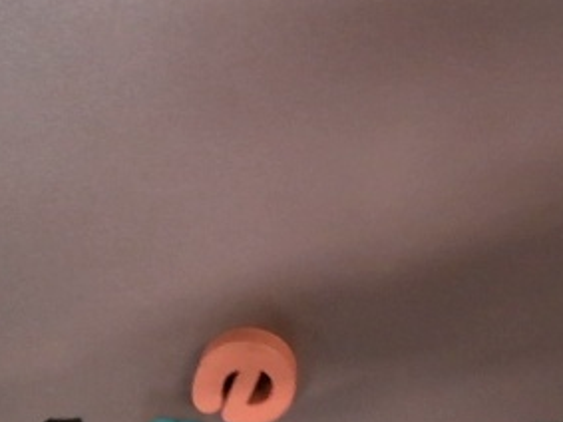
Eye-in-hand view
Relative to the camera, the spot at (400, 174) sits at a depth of 18.8 cm.
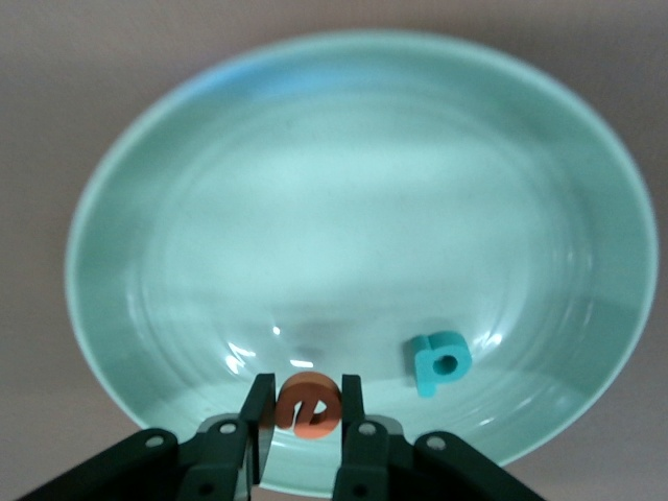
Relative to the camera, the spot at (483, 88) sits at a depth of 11.1 cm.
